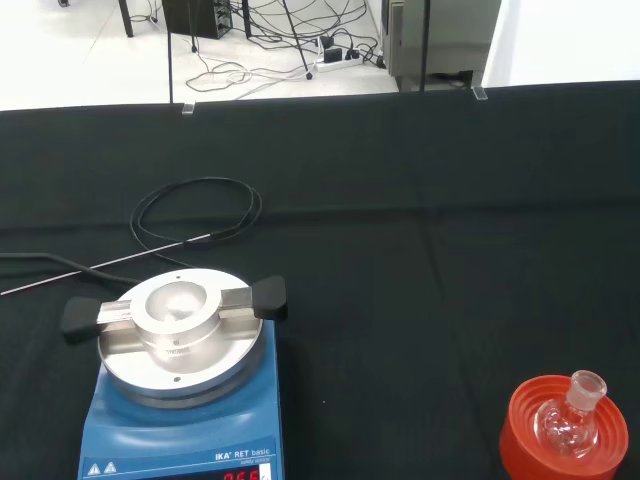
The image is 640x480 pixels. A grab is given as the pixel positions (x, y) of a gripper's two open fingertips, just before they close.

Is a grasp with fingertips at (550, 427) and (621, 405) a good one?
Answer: Yes

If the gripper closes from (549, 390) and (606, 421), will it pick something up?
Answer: Yes

